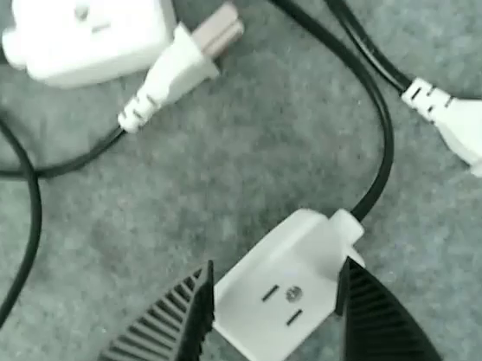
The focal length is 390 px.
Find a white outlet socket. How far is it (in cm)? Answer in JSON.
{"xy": [276, 296], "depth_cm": 12.0}
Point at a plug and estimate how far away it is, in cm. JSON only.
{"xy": [185, 64], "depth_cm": 12.6}
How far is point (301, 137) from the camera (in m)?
0.139
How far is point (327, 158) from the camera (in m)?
0.139
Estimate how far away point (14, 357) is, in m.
0.146
